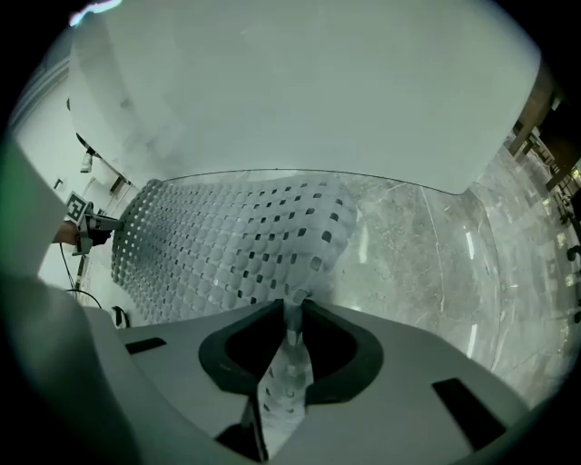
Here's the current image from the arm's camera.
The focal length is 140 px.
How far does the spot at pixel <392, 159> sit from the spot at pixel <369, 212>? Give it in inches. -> 3.8 in
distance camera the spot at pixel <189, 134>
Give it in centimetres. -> 21.4 cm
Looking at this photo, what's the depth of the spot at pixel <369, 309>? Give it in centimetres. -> 13.8 cm
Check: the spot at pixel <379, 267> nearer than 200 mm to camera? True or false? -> True
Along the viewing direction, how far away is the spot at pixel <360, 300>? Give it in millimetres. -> 144 mm
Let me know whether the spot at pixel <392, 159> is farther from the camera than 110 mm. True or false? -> True
